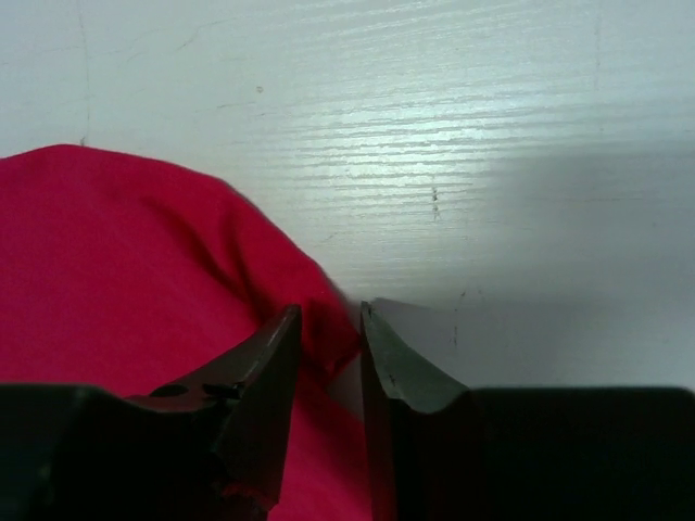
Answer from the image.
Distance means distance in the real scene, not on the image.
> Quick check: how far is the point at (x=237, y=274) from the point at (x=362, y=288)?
about 4.7 centimeters
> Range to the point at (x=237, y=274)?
about 15.9 centimeters
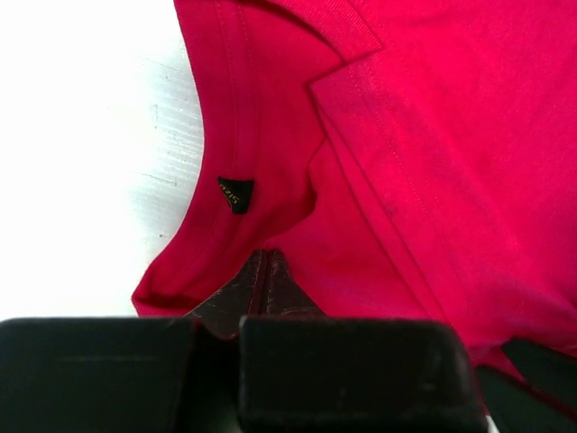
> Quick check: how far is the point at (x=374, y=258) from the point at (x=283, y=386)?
about 15.2 centimeters
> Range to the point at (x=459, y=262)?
about 17.5 centimeters
